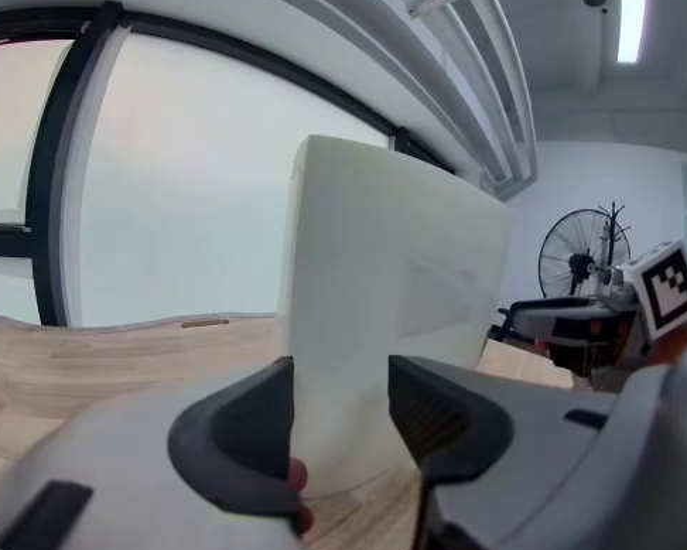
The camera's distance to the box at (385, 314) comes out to 127 millimetres.
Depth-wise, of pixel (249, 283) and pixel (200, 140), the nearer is pixel (200, 140).
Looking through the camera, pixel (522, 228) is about 2172 millimetres away.
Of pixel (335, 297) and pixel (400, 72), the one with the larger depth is pixel (400, 72).
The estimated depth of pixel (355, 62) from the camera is 689 millimetres.
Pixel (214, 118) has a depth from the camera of 651 millimetres.
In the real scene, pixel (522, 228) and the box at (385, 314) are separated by 3062 millimetres, point to point.
